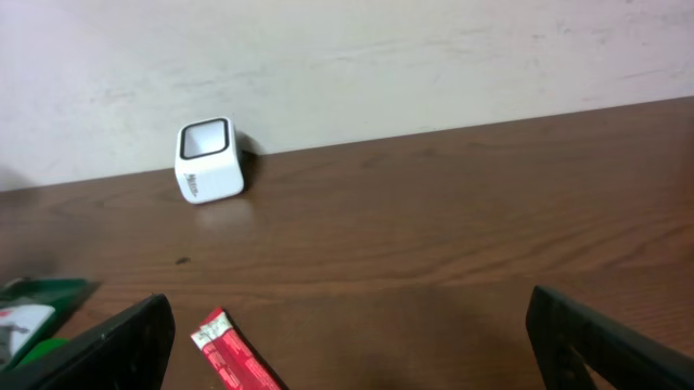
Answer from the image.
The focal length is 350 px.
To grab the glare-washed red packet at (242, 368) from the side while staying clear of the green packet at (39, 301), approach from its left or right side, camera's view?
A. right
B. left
A.
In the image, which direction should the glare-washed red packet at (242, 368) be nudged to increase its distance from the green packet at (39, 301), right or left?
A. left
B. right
B.
